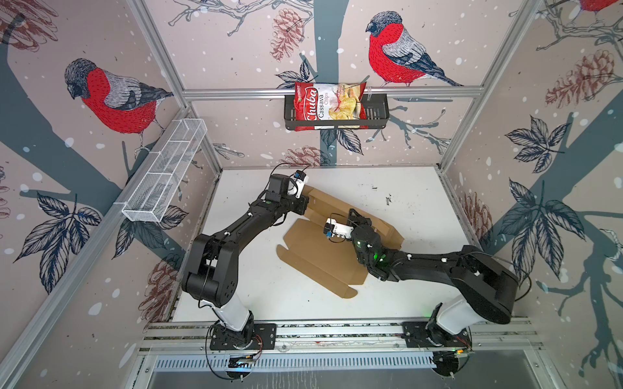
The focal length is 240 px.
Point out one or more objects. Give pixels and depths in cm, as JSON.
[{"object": "white wire mesh basket", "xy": [152, 200], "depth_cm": 71.0}]
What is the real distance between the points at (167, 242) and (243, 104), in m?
0.63
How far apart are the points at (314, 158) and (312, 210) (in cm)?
32.8
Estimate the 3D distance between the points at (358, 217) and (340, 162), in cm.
49.8
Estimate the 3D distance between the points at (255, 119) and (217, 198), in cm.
40.9
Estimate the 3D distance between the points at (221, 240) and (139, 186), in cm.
39.8
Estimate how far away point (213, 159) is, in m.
1.20
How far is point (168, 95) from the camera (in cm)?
89.4
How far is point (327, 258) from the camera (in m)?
0.92
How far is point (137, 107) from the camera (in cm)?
75.1
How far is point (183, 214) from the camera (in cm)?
98.7
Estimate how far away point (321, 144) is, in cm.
117.9
